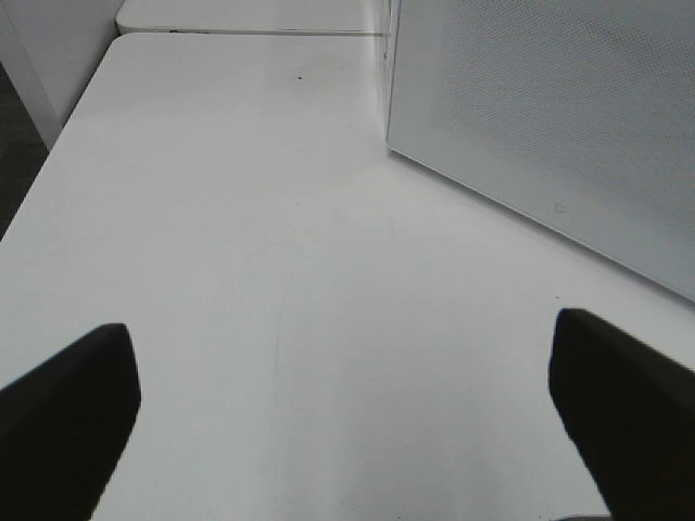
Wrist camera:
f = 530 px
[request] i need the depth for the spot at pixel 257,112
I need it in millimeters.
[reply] 609mm
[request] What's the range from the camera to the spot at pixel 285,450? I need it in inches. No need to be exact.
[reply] 14in
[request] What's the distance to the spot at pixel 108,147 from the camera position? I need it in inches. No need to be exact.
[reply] 22in
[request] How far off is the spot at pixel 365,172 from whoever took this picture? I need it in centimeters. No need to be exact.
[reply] 54cm
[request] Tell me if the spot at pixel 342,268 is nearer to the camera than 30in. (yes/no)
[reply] Yes
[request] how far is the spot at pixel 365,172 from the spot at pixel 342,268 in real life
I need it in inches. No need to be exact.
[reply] 5in
